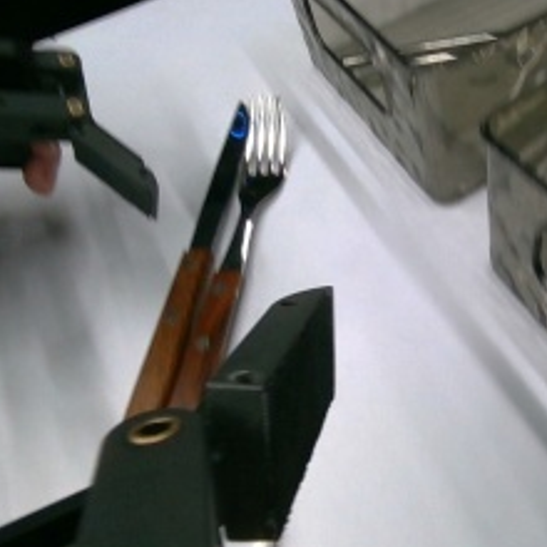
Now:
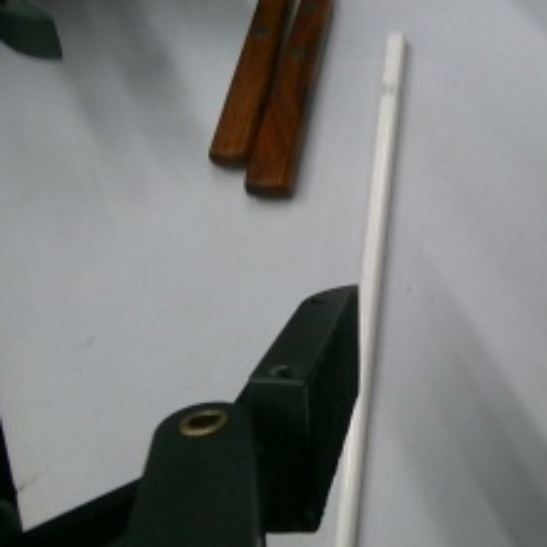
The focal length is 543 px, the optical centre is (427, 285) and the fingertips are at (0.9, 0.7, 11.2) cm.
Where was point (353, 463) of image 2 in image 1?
out of view
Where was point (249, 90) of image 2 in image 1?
[157, 381]
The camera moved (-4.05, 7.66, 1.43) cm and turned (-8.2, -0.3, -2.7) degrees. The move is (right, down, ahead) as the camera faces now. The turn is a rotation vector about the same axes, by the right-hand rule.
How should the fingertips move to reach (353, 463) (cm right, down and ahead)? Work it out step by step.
In image 1: out of view, so can't triangulate
Depth ≈ 15.1 cm
Right of the camera = (x − centre x) × depth ÷ focal length = (353 − 427) × 15.1 ÷ 543 = -2.1 cm
Down from the camera = (y − centre y) × depth ÷ focal length = (463 − 285) × 15.1 ÷ 543 = 4.9 cm
From the fingertips = (right, down, depth) − fingertips = (-2.1, 4.9, 15.1) − (0.9, 0.7, 11.2) = (-3.0, 4.2, 3.9) cm
Between the fingers? no
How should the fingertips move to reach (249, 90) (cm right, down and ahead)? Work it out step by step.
In image 1: (157, 381)
Lens distortion: small
With the camera's turn undone = (157, 381) rotated by (8.2, 0.3, 2.7) degrees = (162, 290)
Disparity in y = 290 − 90 = 200 px
Pixels from centre = 290 − 285 = 5 px
Depth = (focal length × move down − pixels from centre × move ahead) ÷ disparity = (543 × 7.66 − 5 × 1.43) ÷ 200 = (4159.38 − 7.15) ÷ 200 = 4152.23 ÷ 200 = 20.8 cm
Right of the camera = (x − centre x) × depth ÷ focal length = (249 − 427) × 20.8 ÷ 543 = -6.8 cm
Down from the camera = (y − centre y) × depth ÷ focal length = (90 − 285) × 20.8 ÷ 543 = -7.5 cm
From the fingertips = (right, down, depth) − fingertips = (-6.8, -7.5, 20.8) − (0.9, 0.7, 11.2) = (-7.7, -8.2, 9.6) cm
Between the fingers? no
